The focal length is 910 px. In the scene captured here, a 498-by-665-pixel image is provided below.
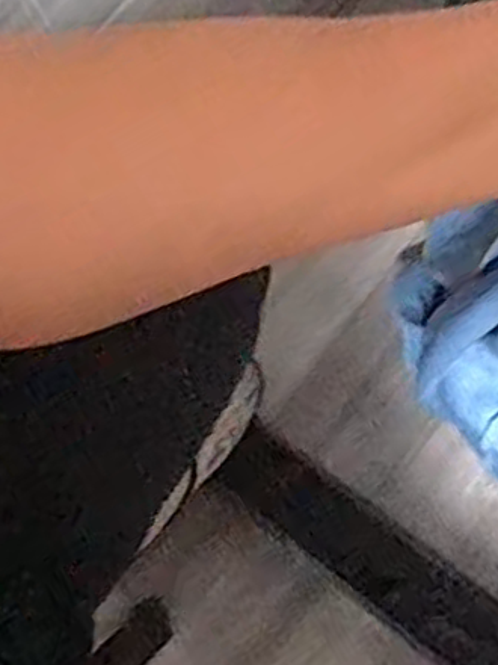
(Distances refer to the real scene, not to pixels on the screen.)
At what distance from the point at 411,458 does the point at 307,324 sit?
0.146m

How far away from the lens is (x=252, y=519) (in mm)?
755

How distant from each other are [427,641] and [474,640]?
0.037m

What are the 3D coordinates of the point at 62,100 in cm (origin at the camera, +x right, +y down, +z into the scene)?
(-5.2, -6.6, 26.3)

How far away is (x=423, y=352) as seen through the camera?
2.080ft

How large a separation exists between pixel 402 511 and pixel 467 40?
57.7 centimetres

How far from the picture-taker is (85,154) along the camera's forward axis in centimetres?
26.1

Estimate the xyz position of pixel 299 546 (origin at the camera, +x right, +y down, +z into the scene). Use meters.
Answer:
(0.043, 0.174, 0.752)

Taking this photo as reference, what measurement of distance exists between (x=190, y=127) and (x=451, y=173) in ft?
0.257

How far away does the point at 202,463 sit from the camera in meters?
0.695

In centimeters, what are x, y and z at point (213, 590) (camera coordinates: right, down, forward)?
(-2.6, 20.6, 75.2)

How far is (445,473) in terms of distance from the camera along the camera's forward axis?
2.506 feet

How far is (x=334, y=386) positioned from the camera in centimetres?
80.0

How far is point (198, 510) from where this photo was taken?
752mm

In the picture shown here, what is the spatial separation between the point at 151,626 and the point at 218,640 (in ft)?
0.180

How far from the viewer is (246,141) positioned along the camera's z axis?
26.0cm

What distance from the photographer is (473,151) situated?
262mm

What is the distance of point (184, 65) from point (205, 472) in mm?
473
